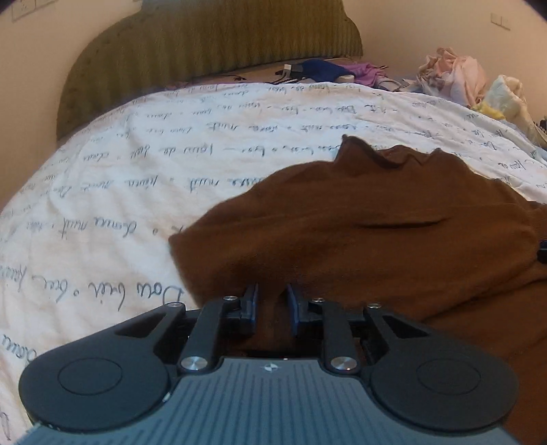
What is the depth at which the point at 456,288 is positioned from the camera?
0.483ft

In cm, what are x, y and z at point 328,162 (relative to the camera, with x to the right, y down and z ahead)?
(6.4, -7.5, 26.7)

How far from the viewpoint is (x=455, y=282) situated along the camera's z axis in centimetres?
15.2

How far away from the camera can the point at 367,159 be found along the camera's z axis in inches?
10.49

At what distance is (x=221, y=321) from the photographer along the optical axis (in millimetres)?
86

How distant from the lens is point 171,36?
2.227 feet

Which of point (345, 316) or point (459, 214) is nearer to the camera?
point (345, 316)

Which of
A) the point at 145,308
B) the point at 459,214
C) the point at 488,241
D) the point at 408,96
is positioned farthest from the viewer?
the point at 408,96

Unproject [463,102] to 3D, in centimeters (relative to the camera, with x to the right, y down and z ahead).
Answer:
(63.5, -41.8, 57.6)

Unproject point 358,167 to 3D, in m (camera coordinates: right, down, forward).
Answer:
(0.098, -0.069, 0.265)

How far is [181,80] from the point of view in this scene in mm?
816

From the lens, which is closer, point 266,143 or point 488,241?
point 488,241

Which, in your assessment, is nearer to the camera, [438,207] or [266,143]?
[438,207]

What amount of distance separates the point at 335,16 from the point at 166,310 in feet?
6.343

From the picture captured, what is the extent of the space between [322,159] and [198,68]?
85.5 cm

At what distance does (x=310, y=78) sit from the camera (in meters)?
0.821

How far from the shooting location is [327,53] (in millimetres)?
1367

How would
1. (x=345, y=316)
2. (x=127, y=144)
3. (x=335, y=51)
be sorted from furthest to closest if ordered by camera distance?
(x=335, y=51)
(x=127, y=144)
(x=345, y=316)

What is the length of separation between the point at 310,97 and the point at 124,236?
38.9 centimetres

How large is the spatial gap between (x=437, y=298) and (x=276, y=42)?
1349mm

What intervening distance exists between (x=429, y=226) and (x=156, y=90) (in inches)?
36.98

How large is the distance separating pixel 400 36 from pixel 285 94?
1.905m

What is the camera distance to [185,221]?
0.210m
